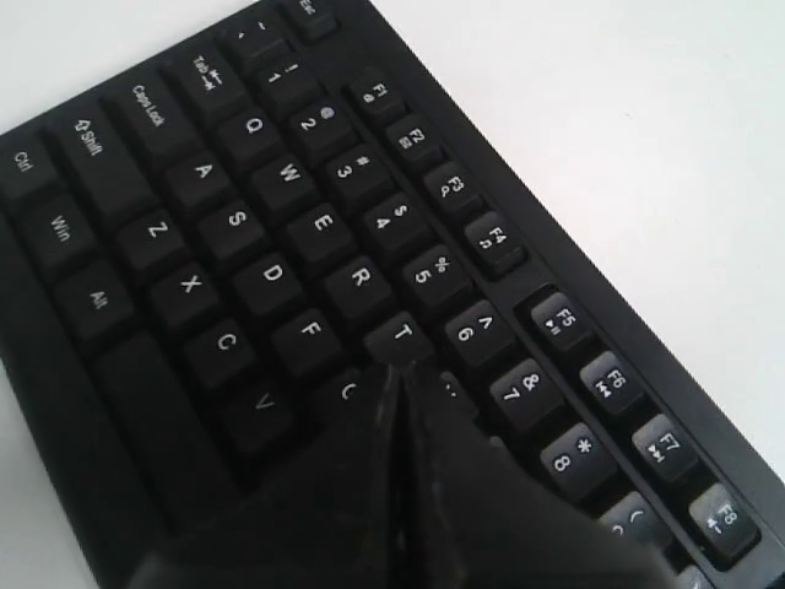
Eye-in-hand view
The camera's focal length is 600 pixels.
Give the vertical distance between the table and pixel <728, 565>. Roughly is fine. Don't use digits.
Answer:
two centimetres
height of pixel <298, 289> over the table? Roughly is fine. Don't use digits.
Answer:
two centimetres
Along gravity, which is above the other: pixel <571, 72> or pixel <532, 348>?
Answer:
pixel <532, 348>
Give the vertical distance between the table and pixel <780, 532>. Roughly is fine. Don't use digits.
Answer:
two centimetres
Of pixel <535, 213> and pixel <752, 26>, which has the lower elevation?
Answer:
pixel <752, 26>
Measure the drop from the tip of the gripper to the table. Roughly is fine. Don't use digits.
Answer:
five centimetres
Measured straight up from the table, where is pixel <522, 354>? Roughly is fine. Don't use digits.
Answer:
two centimetres
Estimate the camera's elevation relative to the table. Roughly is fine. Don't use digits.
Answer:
seventeen centimetres
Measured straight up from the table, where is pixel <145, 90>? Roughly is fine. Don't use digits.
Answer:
two centimetres
